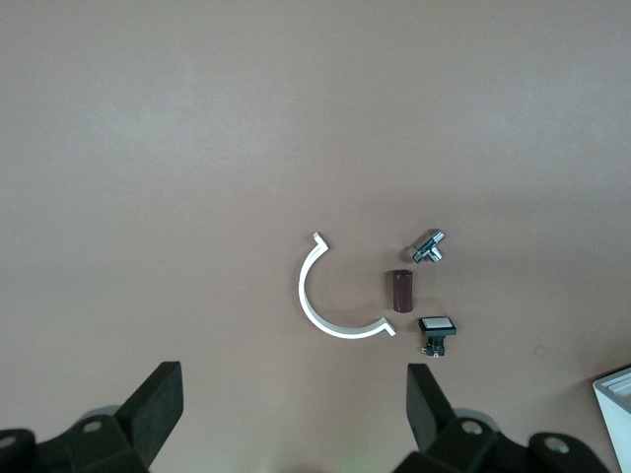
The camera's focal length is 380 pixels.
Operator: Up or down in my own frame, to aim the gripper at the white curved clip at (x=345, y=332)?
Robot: down
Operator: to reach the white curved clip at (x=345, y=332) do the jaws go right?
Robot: yes
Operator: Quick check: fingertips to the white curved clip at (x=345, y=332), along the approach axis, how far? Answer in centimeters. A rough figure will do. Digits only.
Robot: 43
